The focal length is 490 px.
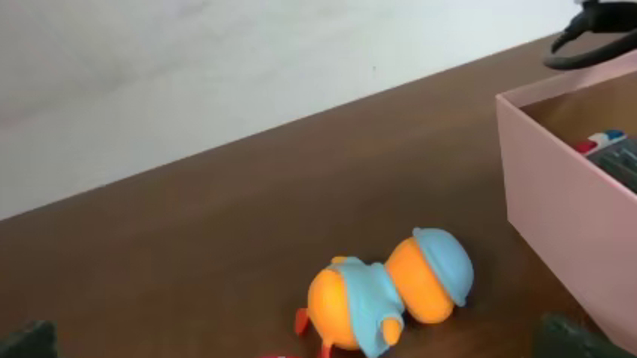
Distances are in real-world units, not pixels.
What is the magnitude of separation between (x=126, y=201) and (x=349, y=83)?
0.305 m

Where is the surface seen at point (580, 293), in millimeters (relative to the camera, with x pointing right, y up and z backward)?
(146, -64, -279)

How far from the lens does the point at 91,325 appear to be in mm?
393

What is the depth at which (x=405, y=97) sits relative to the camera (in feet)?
1.925

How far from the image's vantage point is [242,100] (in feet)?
1.981

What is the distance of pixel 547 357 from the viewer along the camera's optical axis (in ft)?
0.300

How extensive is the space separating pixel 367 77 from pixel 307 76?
0.076 metres

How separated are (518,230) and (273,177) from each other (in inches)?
10.08

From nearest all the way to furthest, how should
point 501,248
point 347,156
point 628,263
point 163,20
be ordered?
point 628,263
point 501,248
point 347,156
point 163,20

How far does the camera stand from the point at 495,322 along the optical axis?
0.290 meters

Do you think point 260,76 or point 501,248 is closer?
point 501,248

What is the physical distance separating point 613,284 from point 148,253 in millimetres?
374

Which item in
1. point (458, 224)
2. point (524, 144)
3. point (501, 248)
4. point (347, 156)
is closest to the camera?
point (524, 144)

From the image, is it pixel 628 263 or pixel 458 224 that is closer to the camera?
pixel 628 263

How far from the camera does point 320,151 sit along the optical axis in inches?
20.96

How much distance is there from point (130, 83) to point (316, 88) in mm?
224

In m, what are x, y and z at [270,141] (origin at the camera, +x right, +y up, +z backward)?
(-0.058, 0.046, -0.591)

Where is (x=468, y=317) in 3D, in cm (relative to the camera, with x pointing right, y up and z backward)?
(9.0, -8.3, -29.8)

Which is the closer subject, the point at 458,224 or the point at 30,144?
the point at 458,224

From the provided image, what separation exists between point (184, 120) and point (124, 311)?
0.278 m

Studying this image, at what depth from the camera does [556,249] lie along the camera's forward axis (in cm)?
29.2

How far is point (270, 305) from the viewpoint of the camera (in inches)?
13.93

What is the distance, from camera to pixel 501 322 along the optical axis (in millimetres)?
289
